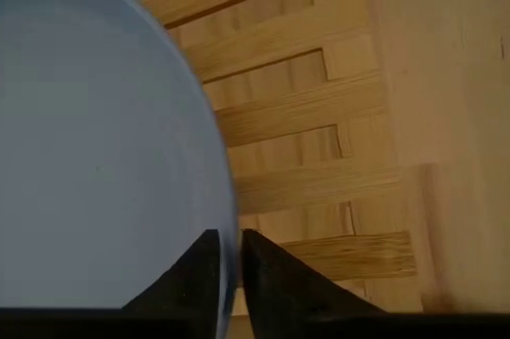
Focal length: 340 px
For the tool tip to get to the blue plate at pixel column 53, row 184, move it 75 millimeters to the left, 9 millimeters up and 37 millimeters forward.
